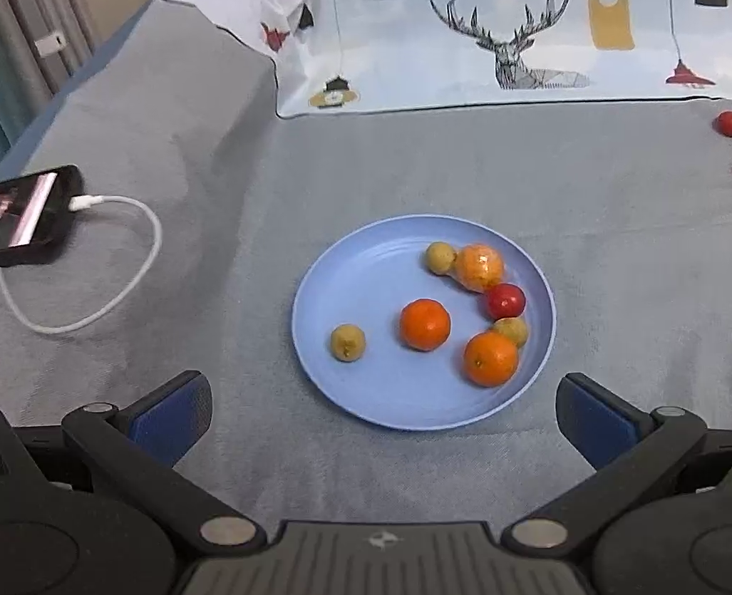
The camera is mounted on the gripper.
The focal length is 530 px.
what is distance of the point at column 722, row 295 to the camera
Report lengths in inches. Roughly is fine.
About 15 in from the camera.
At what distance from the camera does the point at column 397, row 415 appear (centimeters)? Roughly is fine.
I'd say 36 cm.
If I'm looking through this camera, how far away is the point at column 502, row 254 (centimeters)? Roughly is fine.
Close to 42 cm.
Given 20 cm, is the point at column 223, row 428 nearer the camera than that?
nope
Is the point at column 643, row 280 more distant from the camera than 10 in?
yep
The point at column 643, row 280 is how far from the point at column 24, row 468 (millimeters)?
About 448 mm.
